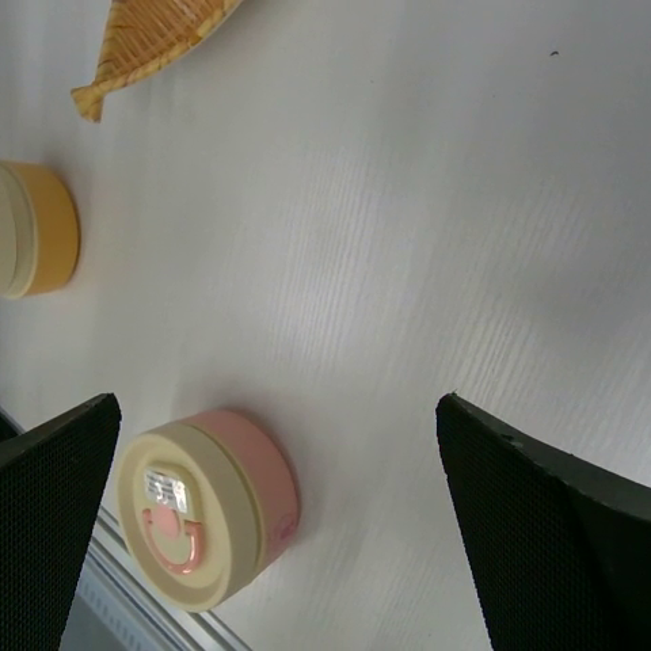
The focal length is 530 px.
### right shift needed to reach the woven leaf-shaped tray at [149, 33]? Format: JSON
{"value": false}

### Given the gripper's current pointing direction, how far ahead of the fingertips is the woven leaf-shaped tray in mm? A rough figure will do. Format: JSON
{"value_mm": 274}

